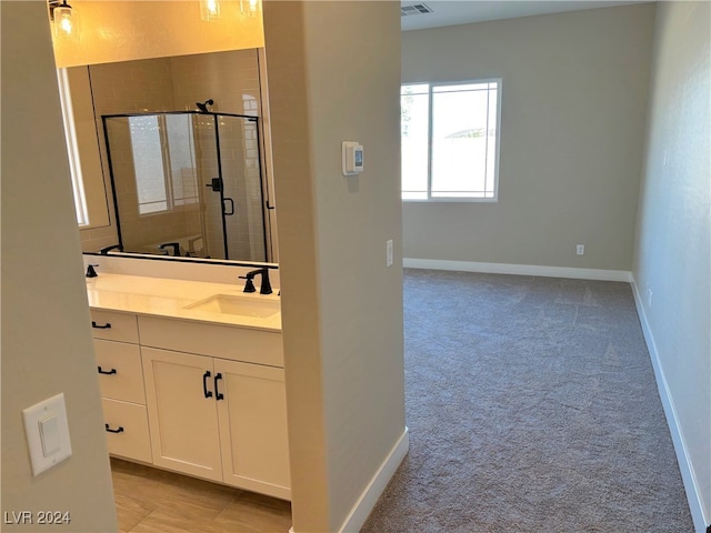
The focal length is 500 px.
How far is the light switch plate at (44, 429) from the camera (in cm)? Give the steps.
Edge pixels: (42, 401), (53, 466)
Real size ≈ 9.9 cm
Size in pixels = √((53 - 42)² + (466 - 401)²) = 66 px
Depth = focal length × real size / size in pixels = 500 × 9.9 / 66 = 75.0 cm
